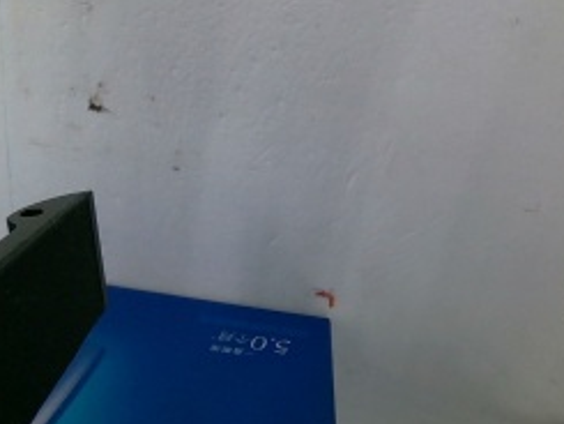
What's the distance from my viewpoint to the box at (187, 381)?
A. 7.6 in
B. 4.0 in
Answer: A. 7.6 in
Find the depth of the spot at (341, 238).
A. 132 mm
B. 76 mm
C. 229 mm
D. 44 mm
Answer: C. 229 mm
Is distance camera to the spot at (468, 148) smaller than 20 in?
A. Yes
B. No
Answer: A. Yes
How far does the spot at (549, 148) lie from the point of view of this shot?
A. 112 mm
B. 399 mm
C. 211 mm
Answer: C. 211 mm
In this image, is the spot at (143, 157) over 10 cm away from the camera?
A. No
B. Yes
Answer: B. Yes
